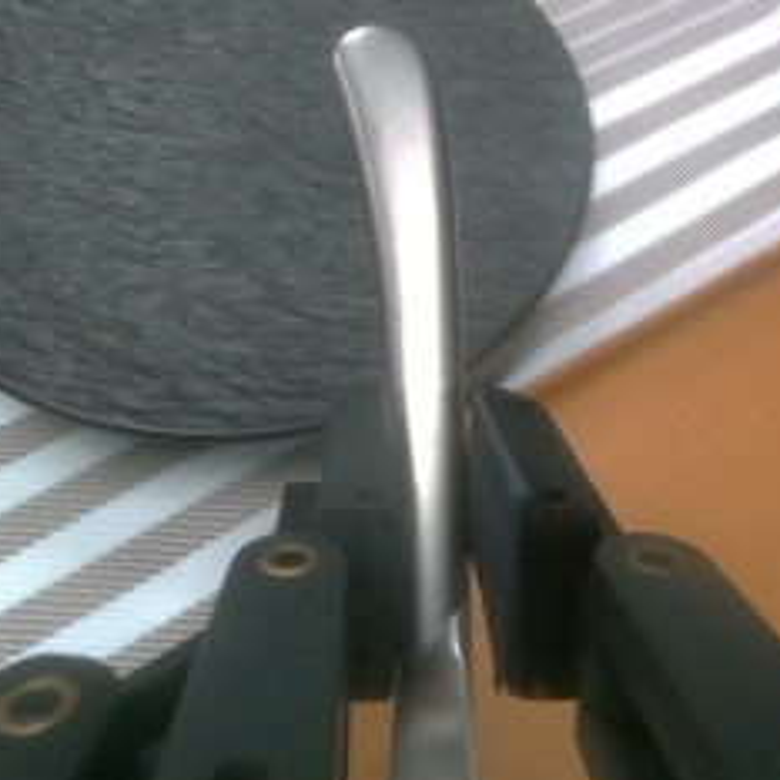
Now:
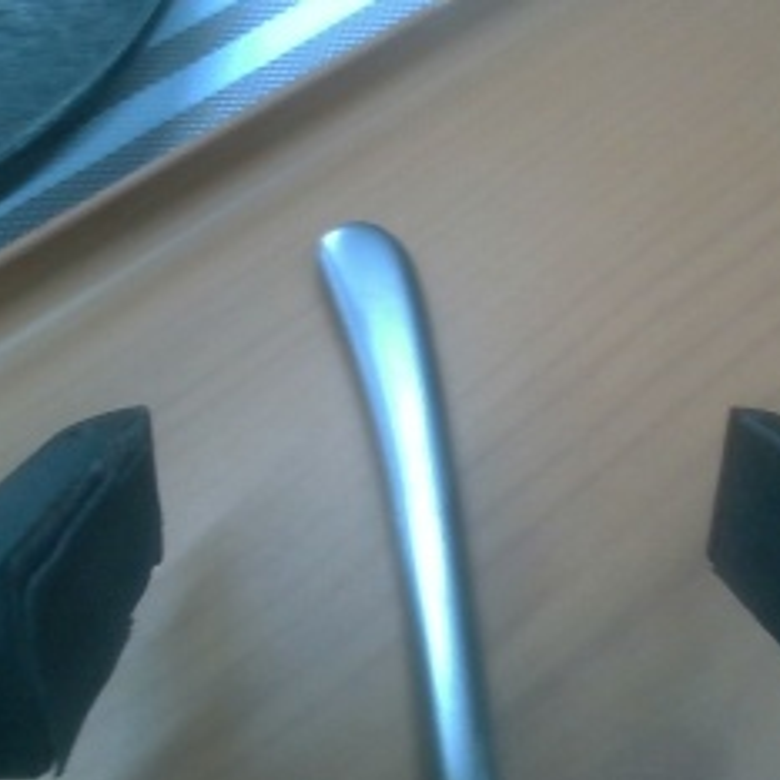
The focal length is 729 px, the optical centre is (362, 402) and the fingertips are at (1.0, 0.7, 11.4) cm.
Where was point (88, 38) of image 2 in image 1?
[512, 287]
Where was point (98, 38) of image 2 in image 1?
[516, 287]
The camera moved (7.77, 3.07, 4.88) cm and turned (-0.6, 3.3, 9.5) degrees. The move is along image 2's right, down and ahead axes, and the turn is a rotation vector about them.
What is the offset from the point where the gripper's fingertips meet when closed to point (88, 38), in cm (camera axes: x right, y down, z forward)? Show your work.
Match in image 1: (512, 287)
Lens distortion: small
Without the rotation = (512, 287) rotated by (0.6, -3.3, -9.5) degrees = (448, 261)
Parallax in x = 448 - 88 = 360 px
Pixels from centre = 448 - 362 = 86 px
Depth = (focal length * move right - pixels from centre * move ahead) / parallax = (729 * 7.77 - 86 * 4.88) / 360 = (5664.33 - 419.68) / 360 = 5244.65 / 360 = 14.6 cm
Right of the camera = (x - centre x) * depth / focal length = (88 - 362) * 14.6 / 729 = -5.5 cm
Down from the camera = (y - centre y) * depth / focal length = (38 - 402) * 14.6 / 729 = -7.3 cm
Offset = (right, down, depth) - fingertips = (-5.5, -7.3, 14.6) - (1.0, 0.7, 11.4) = (-6.5, -8.0, 3.2) cm
Would closing now pinch that exact spot? no
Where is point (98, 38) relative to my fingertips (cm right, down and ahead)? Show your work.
Match in image 1: (516, 287)
Lens distortion: small
Without the rotation = (516, 287) rotated by (0.6, -3.3, -9.5) degrees = (452, 260)
Parallax in x = 452 - 98 = 354 px
Pixels from centre = 452 - 362 = 90 px
Depth = (focal length * move right - pixels from centre * move ahead) / parallax = (729 * 7.77 - 90 * 4.88) / 354 = (5664.33 - 439.2) / 354 = 5225.13 / 354 = 14.8 cm
Right of the camera = (x - centre x) * depth / focal length = (98 - 362) * 14.8 / 729 = -5.4 cm
Down from the camera = (y - centre y) * depth / focal length = (38 - 402) * 14.8 / 729 = -7.4 cm
Offset = (right, down, depth) - fingertips = (-5.4, -7.4, 14.8) - (1.0, 0.7, 11.4) = (-6.4, -8.1, 3.4) cm
Would closing now pinch that exact spot? no
